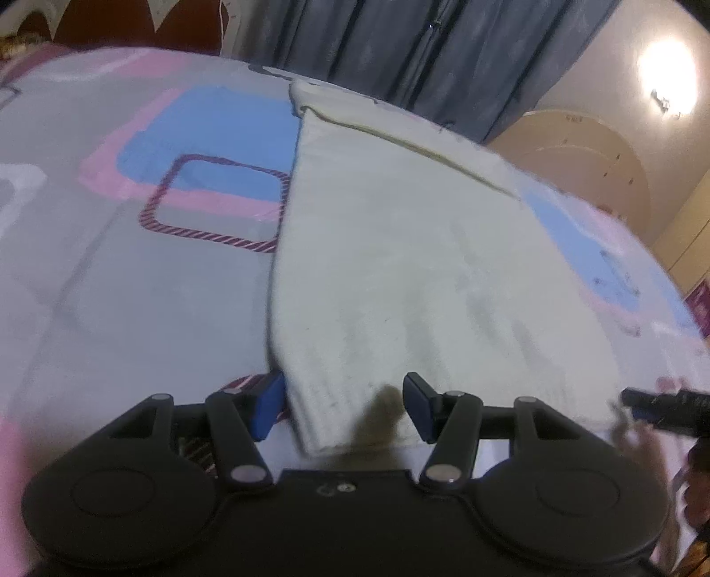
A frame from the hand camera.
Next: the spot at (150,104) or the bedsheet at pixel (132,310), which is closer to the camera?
bedsheet at pixel (132,310)
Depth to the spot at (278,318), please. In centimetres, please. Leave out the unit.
18.0
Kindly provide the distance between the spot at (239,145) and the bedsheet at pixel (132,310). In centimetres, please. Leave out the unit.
20.0
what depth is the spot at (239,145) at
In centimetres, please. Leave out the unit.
27.8
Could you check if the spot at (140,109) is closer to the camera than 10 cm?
no
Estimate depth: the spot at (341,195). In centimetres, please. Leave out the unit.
27.6
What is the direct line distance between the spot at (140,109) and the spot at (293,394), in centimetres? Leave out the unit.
34.0
